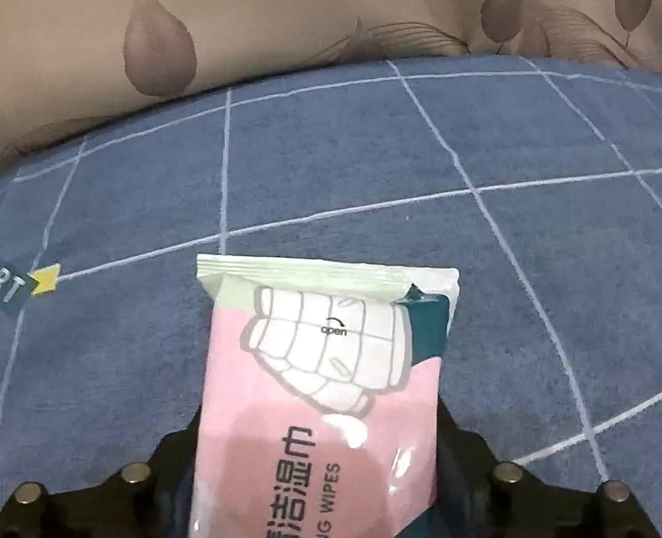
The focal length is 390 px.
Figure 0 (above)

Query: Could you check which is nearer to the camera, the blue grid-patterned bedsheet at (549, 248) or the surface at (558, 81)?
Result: It's the blue grid-patterned bedsheet at (549, 248).
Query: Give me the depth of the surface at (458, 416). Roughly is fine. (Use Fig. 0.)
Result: 117 millimetres.
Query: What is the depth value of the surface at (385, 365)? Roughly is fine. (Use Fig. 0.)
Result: 96 millimetres from the camera.
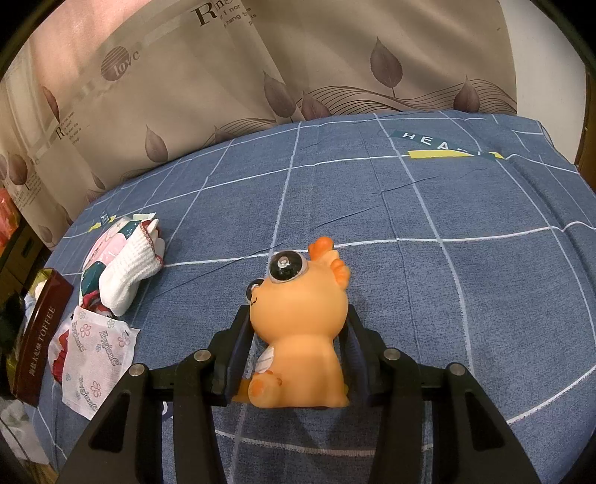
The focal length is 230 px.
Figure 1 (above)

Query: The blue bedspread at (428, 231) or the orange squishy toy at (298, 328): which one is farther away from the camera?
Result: The blue bedspread lies farther out.
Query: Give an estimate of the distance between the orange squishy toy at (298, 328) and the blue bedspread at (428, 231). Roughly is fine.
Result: roughly 118 millimetres
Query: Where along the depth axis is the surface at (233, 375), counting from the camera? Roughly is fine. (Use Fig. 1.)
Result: Depth: 72 millimetres.
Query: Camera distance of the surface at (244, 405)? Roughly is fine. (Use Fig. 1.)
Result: The depth is 100 millimetres.
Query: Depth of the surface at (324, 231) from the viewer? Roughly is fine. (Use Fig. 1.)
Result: The camera is 168 millimetres from the surface at (324, 231).
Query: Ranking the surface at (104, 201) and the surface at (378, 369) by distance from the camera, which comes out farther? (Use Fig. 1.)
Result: The more distant is the surface at (104, 201).
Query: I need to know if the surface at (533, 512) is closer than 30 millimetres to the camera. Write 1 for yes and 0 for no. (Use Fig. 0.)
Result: 0
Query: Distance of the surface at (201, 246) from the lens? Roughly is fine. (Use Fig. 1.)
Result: Approximately 195 millimetres.
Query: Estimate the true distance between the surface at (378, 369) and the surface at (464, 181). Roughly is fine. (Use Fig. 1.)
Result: The distance is about 193 millimetres.
